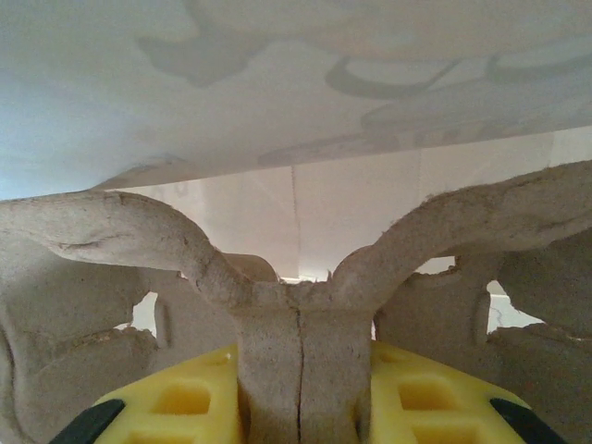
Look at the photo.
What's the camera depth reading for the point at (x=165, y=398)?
Around 2.7 inches
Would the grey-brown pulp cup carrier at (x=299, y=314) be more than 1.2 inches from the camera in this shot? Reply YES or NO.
YES
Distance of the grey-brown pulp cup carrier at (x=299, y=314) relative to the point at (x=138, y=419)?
Around 1.2 inches
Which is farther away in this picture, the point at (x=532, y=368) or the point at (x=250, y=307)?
The point at (x=532, y=368)
